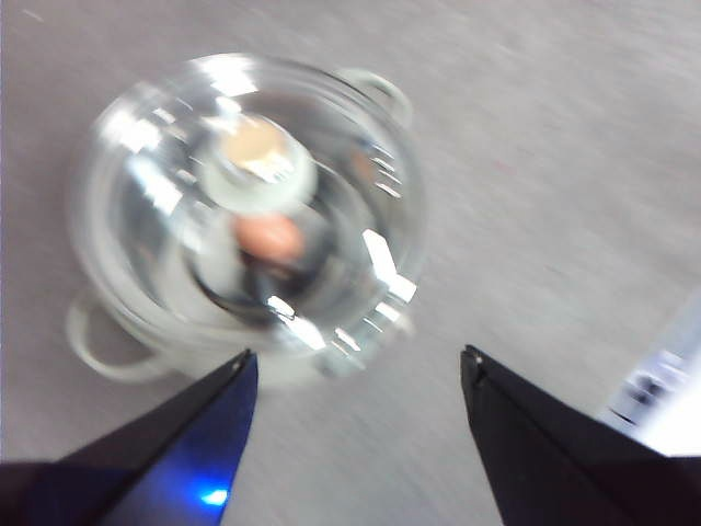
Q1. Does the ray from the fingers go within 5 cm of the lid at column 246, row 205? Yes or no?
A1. No

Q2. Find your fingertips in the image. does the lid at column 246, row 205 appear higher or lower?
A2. Higher.

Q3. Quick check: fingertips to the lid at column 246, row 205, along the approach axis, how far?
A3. About 0.19 m.

